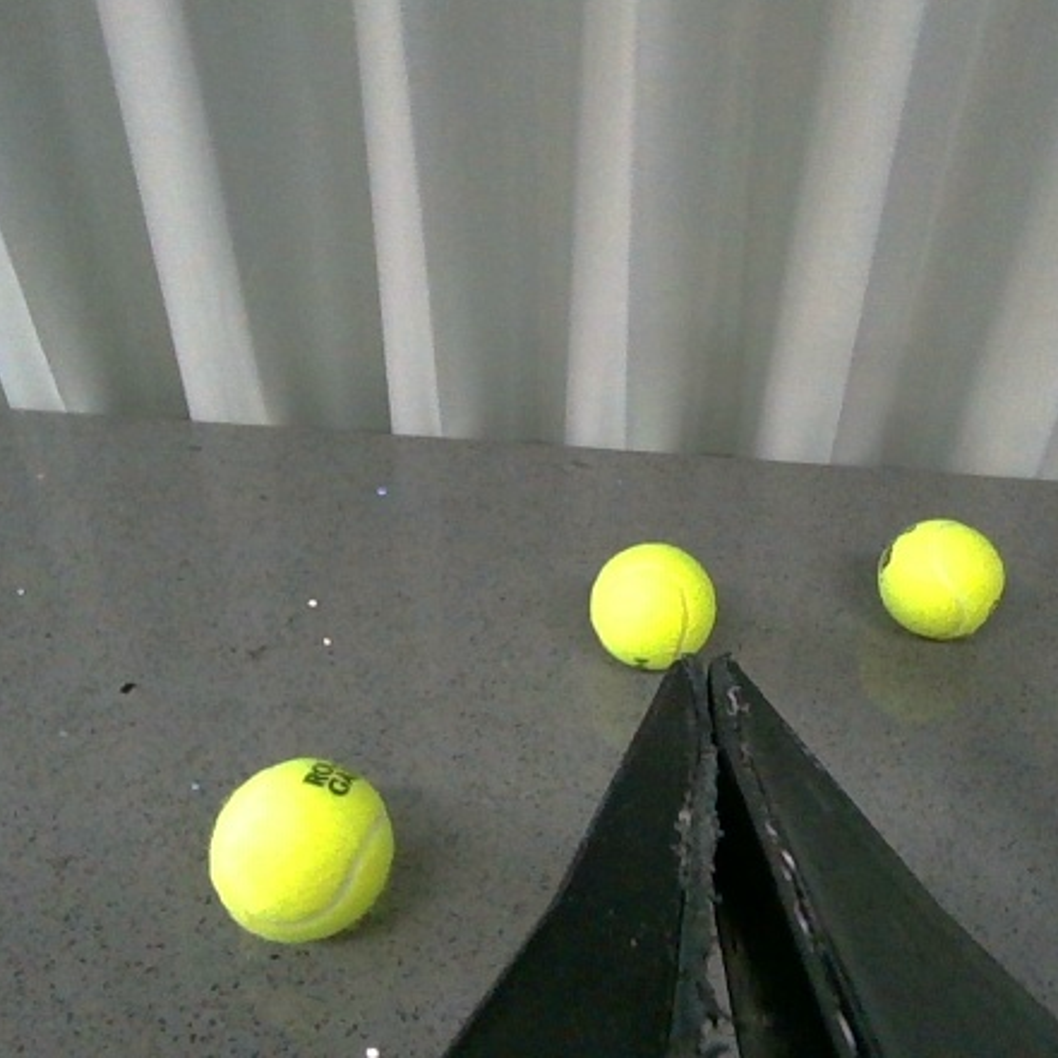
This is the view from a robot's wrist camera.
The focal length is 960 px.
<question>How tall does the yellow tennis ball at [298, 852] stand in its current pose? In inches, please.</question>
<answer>roughly 2.5 in</answer>
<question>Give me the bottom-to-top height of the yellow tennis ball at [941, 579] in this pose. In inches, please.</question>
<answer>roughly 2.4 in</answer>
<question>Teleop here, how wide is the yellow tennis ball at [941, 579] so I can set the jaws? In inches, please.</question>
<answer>roughly 2.7 in</answer>
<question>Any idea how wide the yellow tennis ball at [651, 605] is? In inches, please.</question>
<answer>roughly 2.5 in</answer>
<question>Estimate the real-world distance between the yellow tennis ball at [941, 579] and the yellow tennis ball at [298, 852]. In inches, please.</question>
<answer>roughly 14.2 in</answer>
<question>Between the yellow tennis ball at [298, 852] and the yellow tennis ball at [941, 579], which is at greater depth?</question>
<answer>the yellow tennis ball at [941, 579]</answer>
